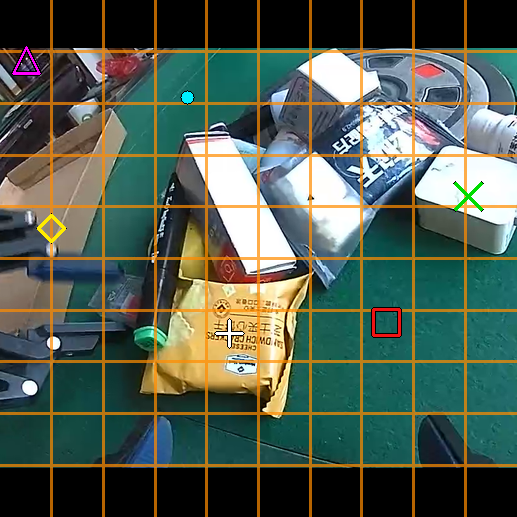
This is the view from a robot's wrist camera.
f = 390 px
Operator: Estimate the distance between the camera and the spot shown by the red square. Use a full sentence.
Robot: The distance between the lens and the spot shown by the red square is 6.6 inches.
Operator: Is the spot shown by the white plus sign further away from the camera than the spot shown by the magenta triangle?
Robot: no
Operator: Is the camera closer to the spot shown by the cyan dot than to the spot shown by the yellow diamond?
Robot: no
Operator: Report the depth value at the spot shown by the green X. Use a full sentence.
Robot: The spot shown by the green X lies at roughly 6.2 inches from the camera.
